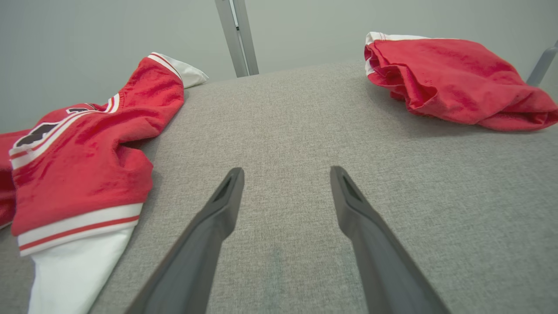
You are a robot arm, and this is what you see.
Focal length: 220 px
So how far away from us is the garment near (87, 165) in this picture in mm? No need to be exact. Format: JSON -> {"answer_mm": 172}
Tell me the distance from the camera to the spot at pixel (449, 84). (Unit: mm) No need to be exact. Format: JSON -> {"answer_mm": 186}
Give me the depth of the spot at pixel (186, 116). (Unit: mm) No need to be exact. Format: JSON -> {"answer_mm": 288}
From where this photo was taken, how far away is the spot at pixel (181, 80) in mm? No need to be exact. Format: JSON -> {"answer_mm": 340}
What's the 3D distance the spot at pixel (449, 84) to the garment near (87, 165) in mm? No need to be exact. Format: JSON -> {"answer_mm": 320}
Quick one: depth of the spot at pixel (475, 196) in mm? No need to be exact. Format: JSON -> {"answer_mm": 155}
is the spot at pixel (90, 45) more distant from the lens than the spot at pixel (478, 248)
Format: JSON -> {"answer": true}
